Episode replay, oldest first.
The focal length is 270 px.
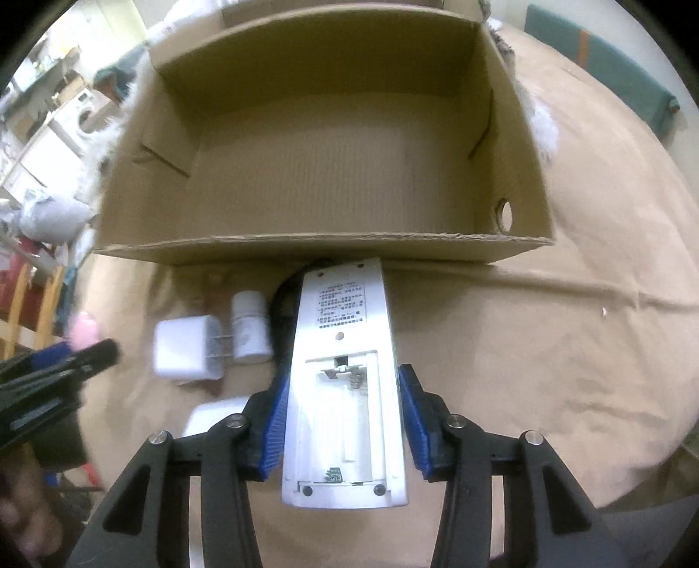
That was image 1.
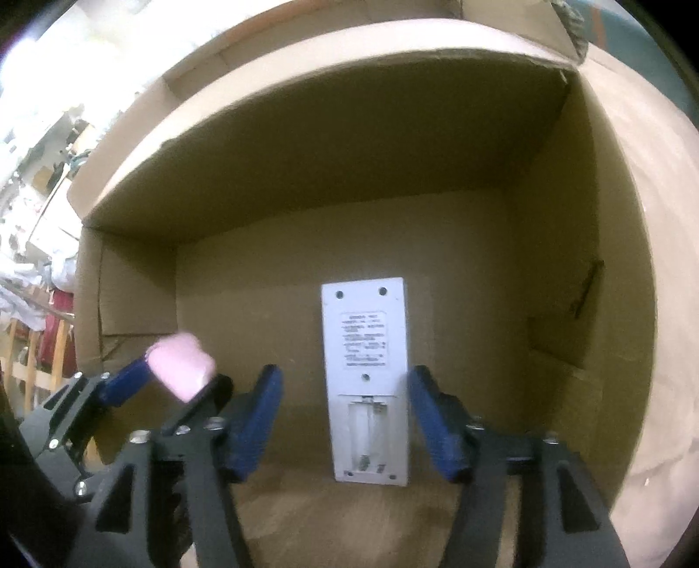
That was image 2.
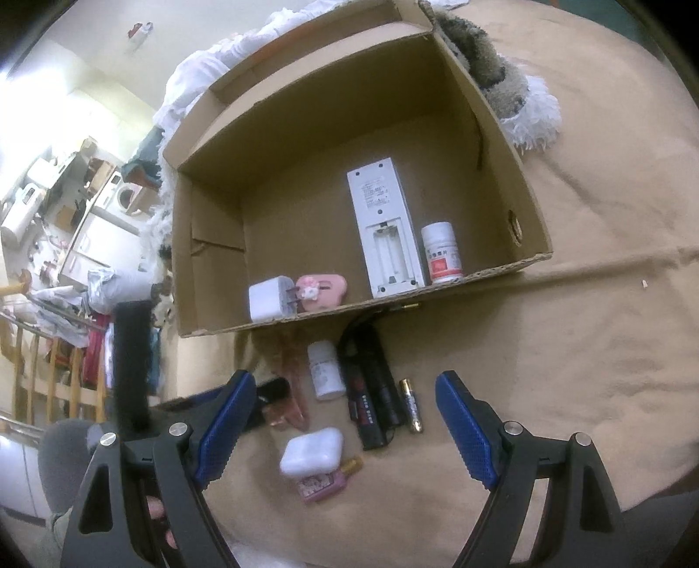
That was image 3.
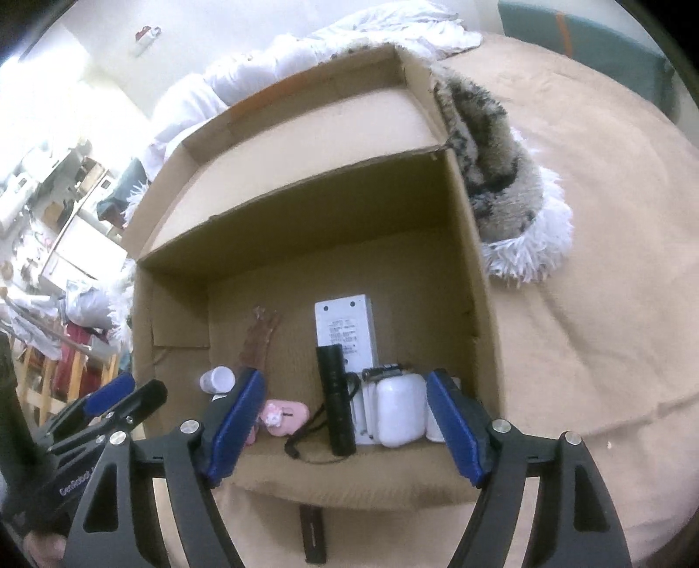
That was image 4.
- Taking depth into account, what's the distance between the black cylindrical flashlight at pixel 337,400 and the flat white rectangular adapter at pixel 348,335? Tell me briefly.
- Approximately 51 millimeters.
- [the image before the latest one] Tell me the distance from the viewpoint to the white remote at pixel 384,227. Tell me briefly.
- Depth: 217 millimeters.
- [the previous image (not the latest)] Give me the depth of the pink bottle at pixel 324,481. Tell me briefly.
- That's 180 millimeters.
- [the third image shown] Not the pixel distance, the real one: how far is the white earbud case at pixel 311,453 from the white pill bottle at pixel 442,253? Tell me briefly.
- About 181 millimeters apart.
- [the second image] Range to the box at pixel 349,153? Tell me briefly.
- 105 millimeters, roughly.
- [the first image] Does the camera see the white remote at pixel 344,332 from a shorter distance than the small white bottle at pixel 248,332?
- yes
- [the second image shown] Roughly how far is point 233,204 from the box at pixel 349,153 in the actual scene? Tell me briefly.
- Estimated: 82 millimeters.
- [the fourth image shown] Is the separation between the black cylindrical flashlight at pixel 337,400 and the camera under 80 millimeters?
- no
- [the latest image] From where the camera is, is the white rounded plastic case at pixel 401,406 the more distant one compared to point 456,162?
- yes
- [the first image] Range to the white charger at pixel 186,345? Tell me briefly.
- Estimated at 145 millimeters.
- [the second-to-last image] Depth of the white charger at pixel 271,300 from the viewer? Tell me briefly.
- About 255 millimeters from the camera.
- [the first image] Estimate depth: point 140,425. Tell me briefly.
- The camera is 163 millimeters from point 140,425.
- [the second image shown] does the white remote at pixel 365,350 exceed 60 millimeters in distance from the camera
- yes
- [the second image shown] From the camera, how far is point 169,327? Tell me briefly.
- That's 201 millimeters.
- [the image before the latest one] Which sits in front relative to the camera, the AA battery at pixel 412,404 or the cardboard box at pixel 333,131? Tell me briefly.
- The AA battery, I think.
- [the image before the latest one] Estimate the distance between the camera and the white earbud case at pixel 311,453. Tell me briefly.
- Maybe 182 millimeters.
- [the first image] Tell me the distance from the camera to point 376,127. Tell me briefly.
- 201 millimeters, roughly.
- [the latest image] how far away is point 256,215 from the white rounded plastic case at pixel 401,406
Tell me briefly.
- Roughly 169 millimeters.
